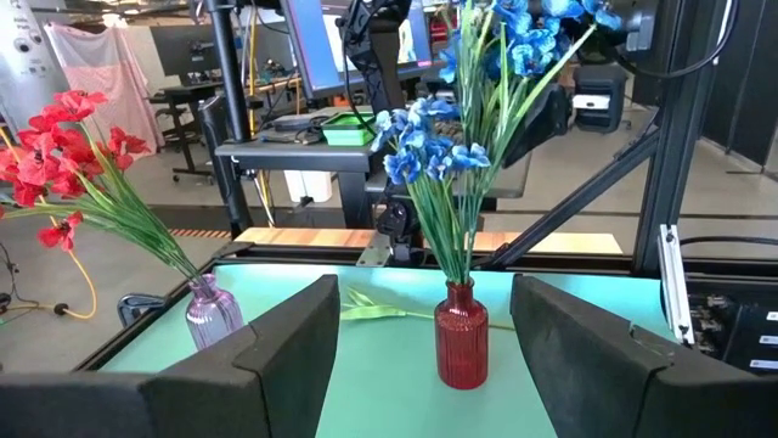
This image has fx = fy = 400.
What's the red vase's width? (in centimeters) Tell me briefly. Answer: 5.6 centimeters
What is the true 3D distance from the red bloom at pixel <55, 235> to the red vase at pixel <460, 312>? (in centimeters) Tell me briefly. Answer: That's roughly 36.9 centimeters.
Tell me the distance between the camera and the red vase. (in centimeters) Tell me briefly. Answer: 41.8 centimeters from the camera.
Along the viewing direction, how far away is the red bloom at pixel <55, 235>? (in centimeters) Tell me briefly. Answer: I'd say 31.3 centimeters.
